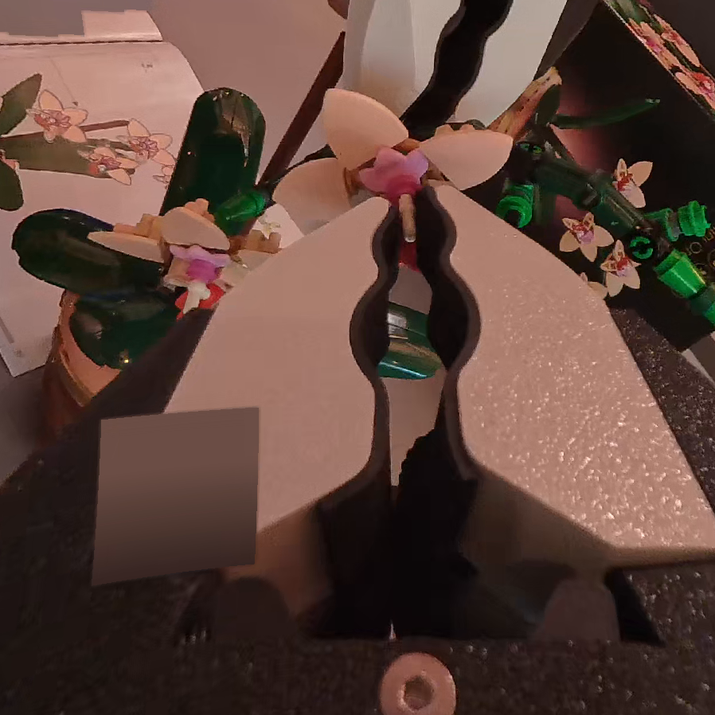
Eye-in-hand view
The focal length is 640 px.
1. What's the 3D distance point (711,685) to the white flower at pixel (393,151)? [millimetres]
My estimate is 112 millimeters.
2. In three-dimensional space, how far apart are point (243,314) and point (311,437)? [millimetres]
Just about 26 millimeters.
3. Determine whether point (243,314) is positioned at a distance of less than 210 millimeters from the camera. True or false?
true
4. If you measured straight from point (35,263) to point (503,483) with a ruler, what would you get? [millimetres]
I get 189 millimeters.
5. what is distance of the white flower at pixel (393,151) to the camera
[millimetres]
I'd estimate 136 millimeters.
6. Depth estimate for point (311,437), please. [millimetres]
Estimated at 78 millimeters.
7. Taking point (35,263) as the closer one, how much farther is point (580,241)? [millimetres]
168 millimeters behind.
